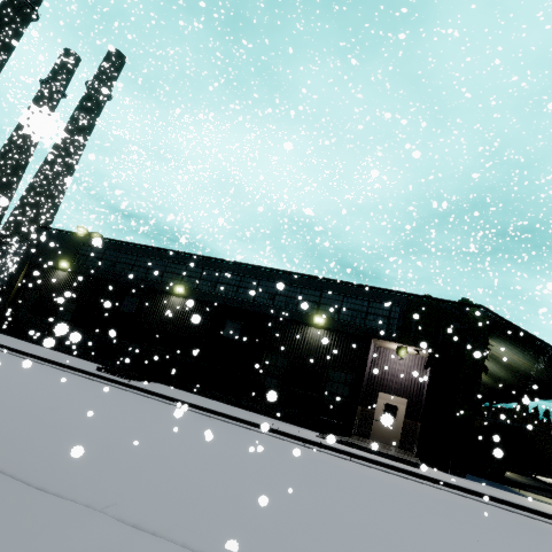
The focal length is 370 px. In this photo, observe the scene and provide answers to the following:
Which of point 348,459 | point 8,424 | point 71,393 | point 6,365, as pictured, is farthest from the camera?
point 6,365

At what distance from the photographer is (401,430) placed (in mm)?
18659

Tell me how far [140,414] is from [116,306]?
13635mm

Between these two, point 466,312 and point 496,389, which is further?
point 496,389

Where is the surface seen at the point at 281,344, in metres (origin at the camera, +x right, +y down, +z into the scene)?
(0.40, 3.80, 20.03)

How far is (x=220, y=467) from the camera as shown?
8267 millimetres

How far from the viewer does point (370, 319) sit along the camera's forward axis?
62.9ft

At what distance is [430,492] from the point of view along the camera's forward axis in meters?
11.6

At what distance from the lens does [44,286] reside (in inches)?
1049

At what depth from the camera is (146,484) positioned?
6.11 m

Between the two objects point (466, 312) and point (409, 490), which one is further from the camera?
point (466, 312)

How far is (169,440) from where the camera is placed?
9.64m

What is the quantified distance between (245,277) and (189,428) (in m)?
11.5

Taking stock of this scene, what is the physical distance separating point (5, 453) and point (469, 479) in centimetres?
1717

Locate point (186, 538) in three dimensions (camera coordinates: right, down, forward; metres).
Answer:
(-0.93, 2.81, 3.97)

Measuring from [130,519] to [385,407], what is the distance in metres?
17.5

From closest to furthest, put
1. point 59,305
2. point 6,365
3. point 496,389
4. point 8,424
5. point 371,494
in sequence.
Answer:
point 8,424 < point 371,494 < point 6,365 < point 59,305 < point 496,389

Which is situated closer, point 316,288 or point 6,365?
point 6,365

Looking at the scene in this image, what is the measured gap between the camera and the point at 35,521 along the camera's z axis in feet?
12.1

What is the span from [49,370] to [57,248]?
1332 centimetres

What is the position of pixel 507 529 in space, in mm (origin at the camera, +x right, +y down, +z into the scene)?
(6273, 6864, 9275)

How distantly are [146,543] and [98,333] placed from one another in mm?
22387

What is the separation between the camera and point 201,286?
2305 centimetres
